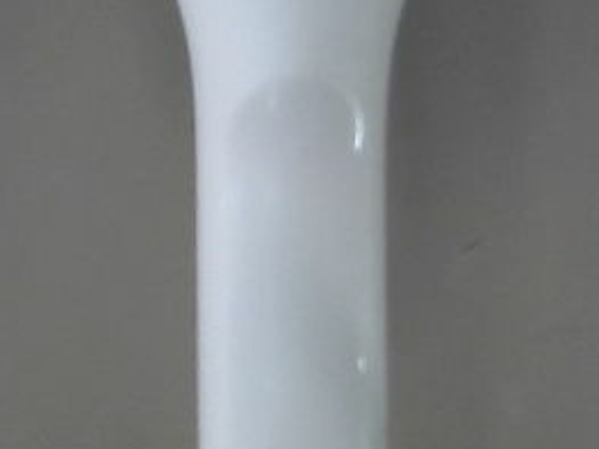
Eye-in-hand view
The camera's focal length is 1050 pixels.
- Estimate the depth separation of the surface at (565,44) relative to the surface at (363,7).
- 0.145 m.
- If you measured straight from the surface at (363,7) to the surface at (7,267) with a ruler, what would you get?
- 0.150 m.
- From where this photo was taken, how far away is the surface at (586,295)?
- 0.302 m.
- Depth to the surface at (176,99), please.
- 0.250 m.
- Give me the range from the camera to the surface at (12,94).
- 0.239 m.
